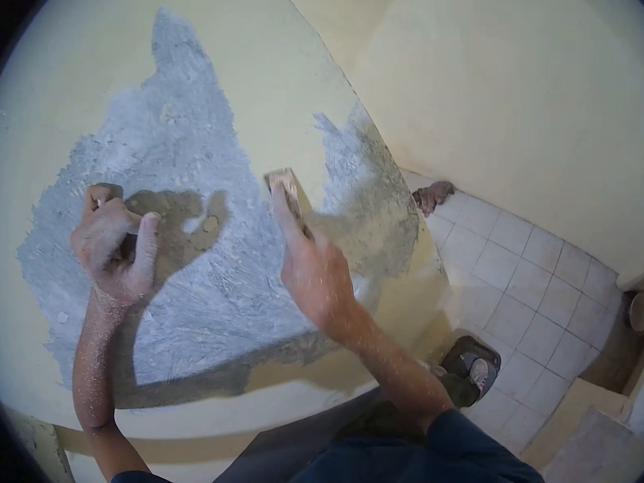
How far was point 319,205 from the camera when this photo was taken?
35.6cm

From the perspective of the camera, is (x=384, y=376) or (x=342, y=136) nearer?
(x=384, y=376)

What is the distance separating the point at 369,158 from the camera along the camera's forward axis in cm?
37.9

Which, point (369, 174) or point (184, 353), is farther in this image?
point (369, 174)

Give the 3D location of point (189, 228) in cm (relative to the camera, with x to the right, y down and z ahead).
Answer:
(-14.4, -1.4, 24.2)

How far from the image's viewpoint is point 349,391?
1.064 meters

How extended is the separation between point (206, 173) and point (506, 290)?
83.09 inches

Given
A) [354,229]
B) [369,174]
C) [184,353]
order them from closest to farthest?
1. [184,353]
2. [369,174]
3. [354,229]

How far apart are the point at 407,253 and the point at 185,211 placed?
1.924 ft

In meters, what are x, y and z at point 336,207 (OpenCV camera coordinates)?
(0.022, -0.053, 0.381)

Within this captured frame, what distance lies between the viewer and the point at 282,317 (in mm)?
419

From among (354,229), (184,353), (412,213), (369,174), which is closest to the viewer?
(184,353)

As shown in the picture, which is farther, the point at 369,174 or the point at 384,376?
the point at 369,174

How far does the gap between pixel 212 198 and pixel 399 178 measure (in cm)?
35.9

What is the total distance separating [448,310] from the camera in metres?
1.683

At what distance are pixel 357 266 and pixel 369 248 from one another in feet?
0.141

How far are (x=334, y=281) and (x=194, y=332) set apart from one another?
22.2 cm

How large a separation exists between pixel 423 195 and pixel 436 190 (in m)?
0.157

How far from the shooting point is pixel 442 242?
1954 mm

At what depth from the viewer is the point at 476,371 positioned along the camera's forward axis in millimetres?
1023

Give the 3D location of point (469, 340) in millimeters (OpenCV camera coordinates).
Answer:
(1108, 772, 1538)

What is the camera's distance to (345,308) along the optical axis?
0.854 ft

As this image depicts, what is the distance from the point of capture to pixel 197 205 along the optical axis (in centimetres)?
23.6
